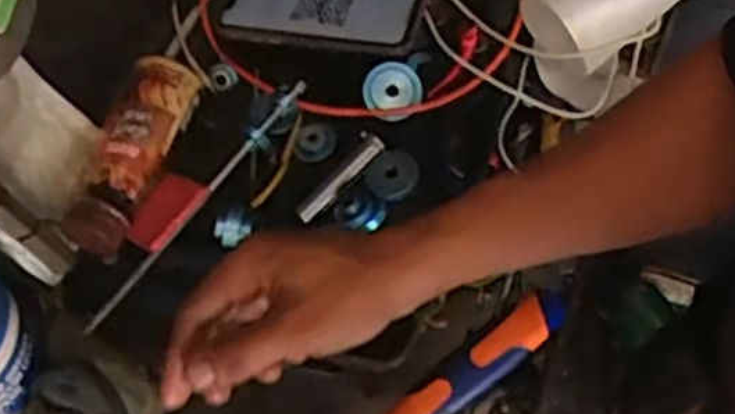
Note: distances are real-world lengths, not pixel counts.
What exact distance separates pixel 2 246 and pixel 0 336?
0.194 ft

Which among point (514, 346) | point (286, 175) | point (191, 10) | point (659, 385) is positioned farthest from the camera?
point (659, 385)

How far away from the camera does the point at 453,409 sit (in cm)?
60.5

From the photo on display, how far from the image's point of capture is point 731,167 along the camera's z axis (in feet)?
1.594

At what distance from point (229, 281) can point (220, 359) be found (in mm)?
40

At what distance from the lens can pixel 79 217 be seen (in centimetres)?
62.6

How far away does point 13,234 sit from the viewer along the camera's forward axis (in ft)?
1.955

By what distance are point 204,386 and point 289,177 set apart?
0.220 meters

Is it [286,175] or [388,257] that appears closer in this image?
[388,257]

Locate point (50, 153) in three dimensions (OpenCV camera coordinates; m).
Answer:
(-0.215, -0.037, 0.650)

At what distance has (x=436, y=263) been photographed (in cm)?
48.3

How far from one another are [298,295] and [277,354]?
0.108ft

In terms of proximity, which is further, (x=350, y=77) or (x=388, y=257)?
(x=350, y=77)

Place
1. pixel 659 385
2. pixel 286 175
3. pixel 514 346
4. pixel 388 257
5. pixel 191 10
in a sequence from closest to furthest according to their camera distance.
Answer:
pixel 388 257
pixel 514 346
pixel 286 175
pixel 191 10
pixel 659 385

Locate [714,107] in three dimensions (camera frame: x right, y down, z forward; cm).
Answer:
(18.5, -5.3, 48.3)

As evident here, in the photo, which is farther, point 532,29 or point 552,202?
point 532,29

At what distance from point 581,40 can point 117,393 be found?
1.318 feet

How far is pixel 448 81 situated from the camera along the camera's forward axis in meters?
0.660

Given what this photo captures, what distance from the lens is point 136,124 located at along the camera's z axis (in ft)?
2.122

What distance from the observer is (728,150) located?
484mm

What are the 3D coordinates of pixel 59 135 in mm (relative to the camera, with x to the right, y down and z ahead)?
(-209, -49, 650)

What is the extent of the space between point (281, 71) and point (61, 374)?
0.847 feet

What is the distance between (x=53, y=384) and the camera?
61.1 centimetres
